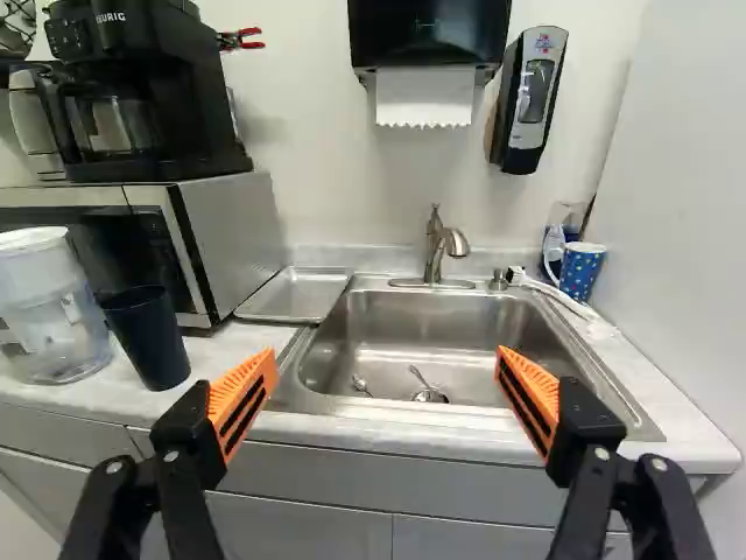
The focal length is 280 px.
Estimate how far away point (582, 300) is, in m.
0.717
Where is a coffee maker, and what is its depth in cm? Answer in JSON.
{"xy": [133, 104], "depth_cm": 54.1}
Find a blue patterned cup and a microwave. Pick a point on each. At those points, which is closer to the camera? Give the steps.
Blue patterned cup: pixel (584, 257), depth ~ 66.8 cm
Microwave: pixel (203, 238), depth ~ 54.6 cm
Depths: 54.6 < 66.8
Closer to the camera: microwave
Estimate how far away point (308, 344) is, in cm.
58.4
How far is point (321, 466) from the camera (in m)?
0.431
